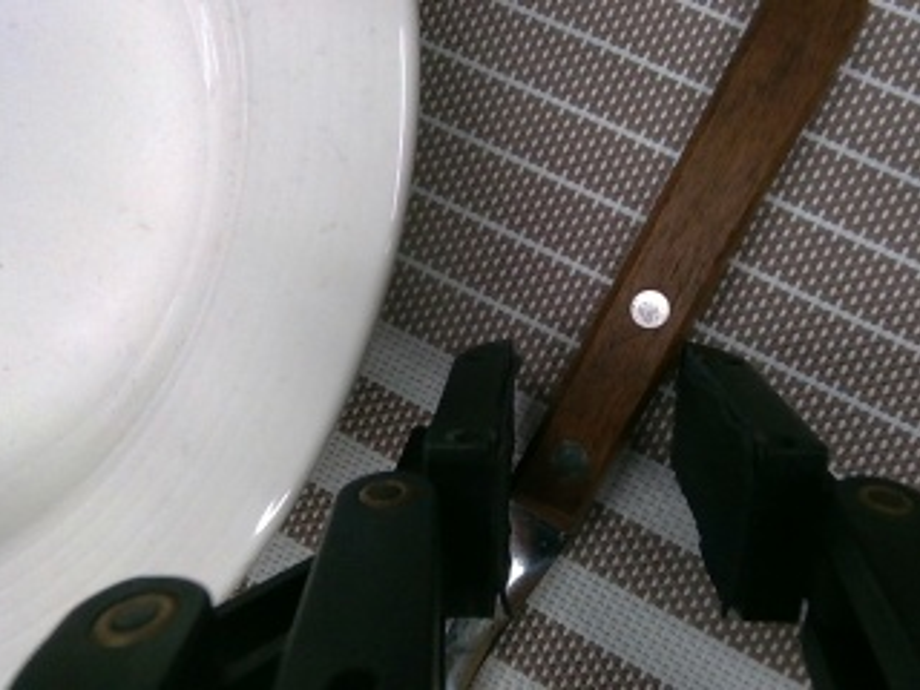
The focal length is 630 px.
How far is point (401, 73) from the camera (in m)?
0.08
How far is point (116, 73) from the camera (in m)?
0.12
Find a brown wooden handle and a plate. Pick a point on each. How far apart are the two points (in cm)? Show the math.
Brown wooden handle: pixel (800, 35), depth ≈ 9.7 cm
Plate: pixel (168, 139), depth ≈ 11.9 cm
Difference in the image plane ≈ 11.2 cm
Depth difference = 11.9 − 9.7 = 2.2 cm
Total distance = √(difference in the image plane² + depth difference²) = √(11.2² + 2.2²) = 11.4 cm
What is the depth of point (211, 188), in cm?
11.6
